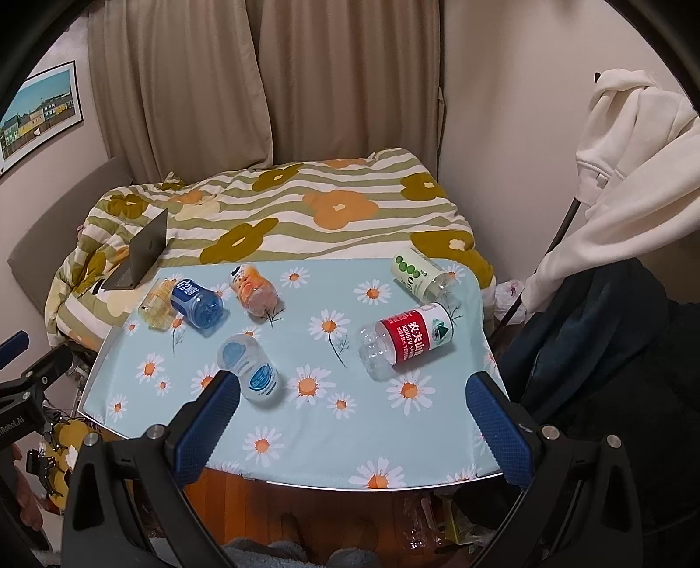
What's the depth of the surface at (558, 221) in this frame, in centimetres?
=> 56.7 centimetres
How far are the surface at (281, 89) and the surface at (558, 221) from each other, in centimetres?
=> 144.5 centimetres
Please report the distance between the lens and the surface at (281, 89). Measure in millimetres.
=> 1111 millimetres
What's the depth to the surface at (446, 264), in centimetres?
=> 49.6 centimetres
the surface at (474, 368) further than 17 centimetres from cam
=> yes
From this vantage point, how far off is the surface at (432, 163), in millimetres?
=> 1420 millimetres
